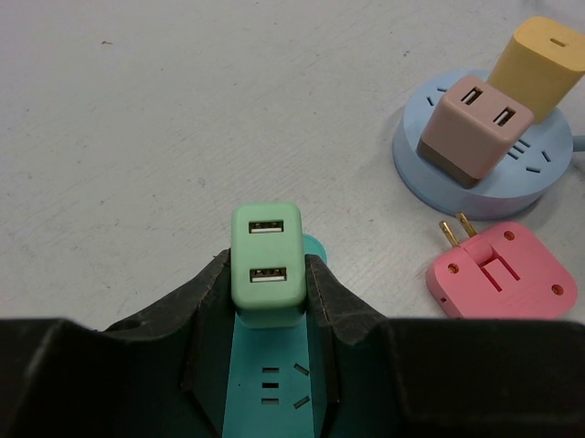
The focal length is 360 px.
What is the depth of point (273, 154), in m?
0.253
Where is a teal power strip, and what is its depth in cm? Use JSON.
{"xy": [269, 405], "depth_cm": 15.5}
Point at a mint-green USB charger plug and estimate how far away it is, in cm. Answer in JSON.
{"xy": [269, 286], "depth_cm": 11.9}
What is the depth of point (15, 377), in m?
0.035
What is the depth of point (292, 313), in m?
0.124
